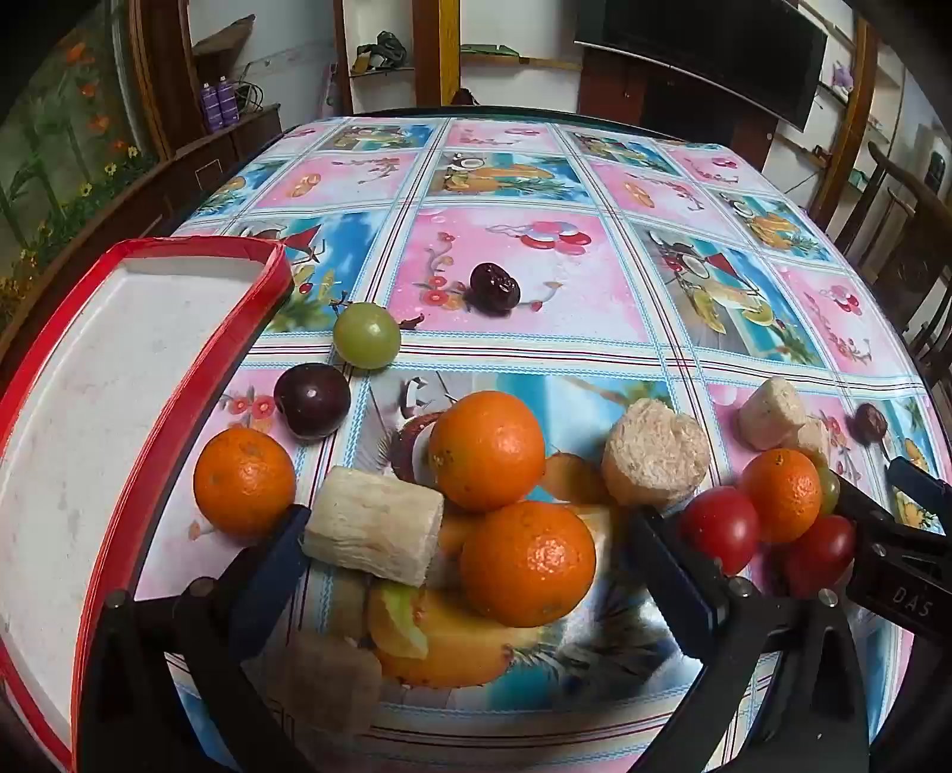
Supposing the image were spun a quarter turn twice, would the dark date lie to the left or right of the dark plum?
=> left
If you stood behind the lens, would the dark date be on your right compared to the dark plum?
=> yes
